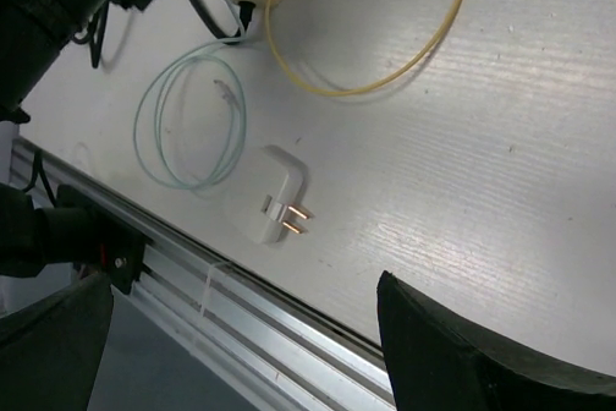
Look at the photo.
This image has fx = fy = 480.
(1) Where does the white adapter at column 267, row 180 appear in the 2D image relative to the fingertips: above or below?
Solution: above
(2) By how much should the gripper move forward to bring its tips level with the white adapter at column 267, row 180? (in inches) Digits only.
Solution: 6.7
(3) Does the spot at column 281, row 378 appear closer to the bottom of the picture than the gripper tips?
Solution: yes
